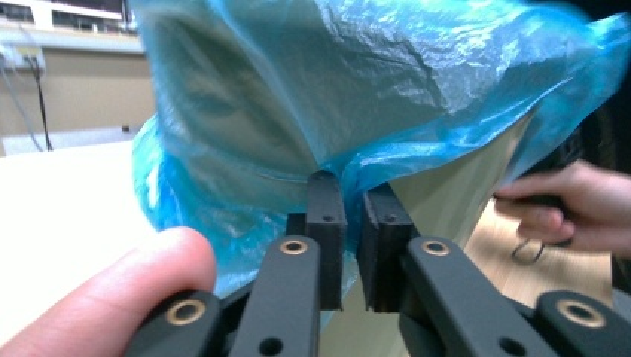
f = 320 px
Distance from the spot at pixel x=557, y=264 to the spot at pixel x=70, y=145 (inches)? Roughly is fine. About 101 in, straight-line.
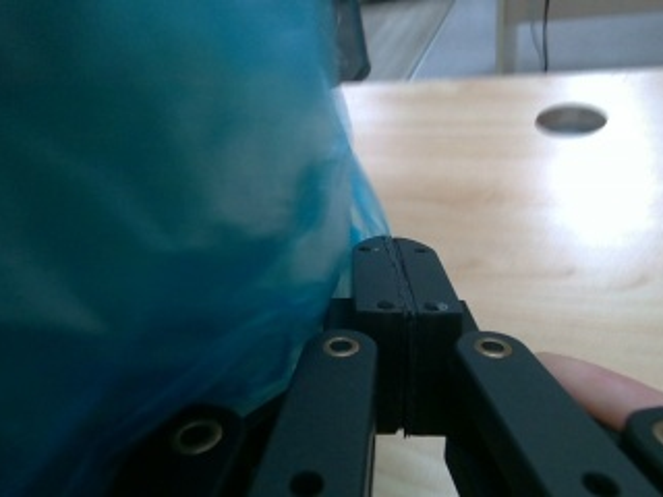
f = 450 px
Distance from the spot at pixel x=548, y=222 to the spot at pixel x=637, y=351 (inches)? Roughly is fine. About 4 in, straight-line.
